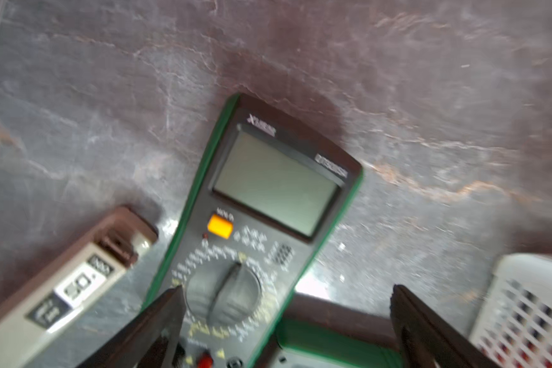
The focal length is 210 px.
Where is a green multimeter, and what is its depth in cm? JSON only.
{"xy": [276, 183], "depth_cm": 12.4}
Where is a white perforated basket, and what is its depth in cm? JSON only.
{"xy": [534, 322], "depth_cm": 16.2}
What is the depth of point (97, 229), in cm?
12.7
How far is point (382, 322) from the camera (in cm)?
20.5
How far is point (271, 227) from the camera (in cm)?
12.8
